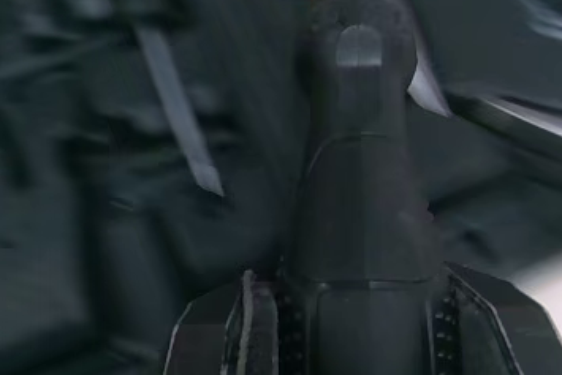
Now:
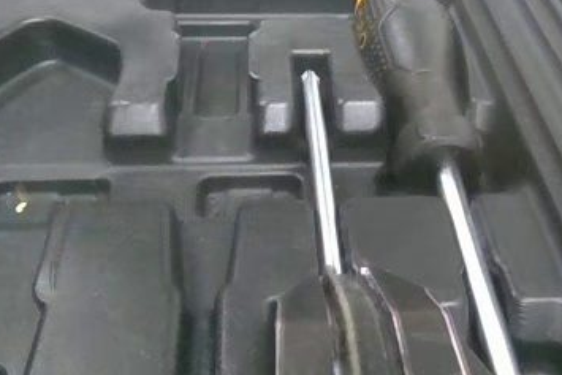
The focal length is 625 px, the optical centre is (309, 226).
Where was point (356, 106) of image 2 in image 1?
[89, 1]
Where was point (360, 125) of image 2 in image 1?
[95, 13]
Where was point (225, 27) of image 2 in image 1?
out of view
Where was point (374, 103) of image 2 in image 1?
out of view
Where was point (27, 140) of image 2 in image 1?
out of view
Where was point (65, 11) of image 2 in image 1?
out of view
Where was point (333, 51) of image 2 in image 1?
out of view
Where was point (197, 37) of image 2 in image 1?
out of view
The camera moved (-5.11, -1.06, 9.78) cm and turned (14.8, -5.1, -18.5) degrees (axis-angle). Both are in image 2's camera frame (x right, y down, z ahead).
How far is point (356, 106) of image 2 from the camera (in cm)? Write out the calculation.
Same point in image 1: (89, 1)
Lens distortion: small
With the camera's turn undone = (89, 1) rotated by (-14.8, 5.1, 18.5) degrees = (212, 128)
Parallax in x = 212 − 356 = -144 px
Pixels from centre = 212 − 309 = -97 px
Depth = (focal length × move right − pixels from centre × move ahead) / parallax = (625 × (-5.11) − (-97) × 9.78) / (-144) = (-3193.75 − (-948.66)) / (-144) = -2245.09 / (-144) = 15.6 cm
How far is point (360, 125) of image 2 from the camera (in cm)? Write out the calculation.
Same point in image 1: (95, 13)
Lens distortion: small
With the camera's turn undone = (95, 13) rotated by (-14.8, 5.1, 18.5) degrees = (213, 139)
Parallax in x = 213 − 360 = -147 px
Pixels from centre = 213 − 309 = -96 px
Depth = (focal length × move right − pixels from centre × move ahead) / parallax = (625 × (-5.11) − (-96) × 9.78) / (-147) = (-3193.75 − (-938.88)) / (-147) = -2254.87 / (-147) = 15.3 cm
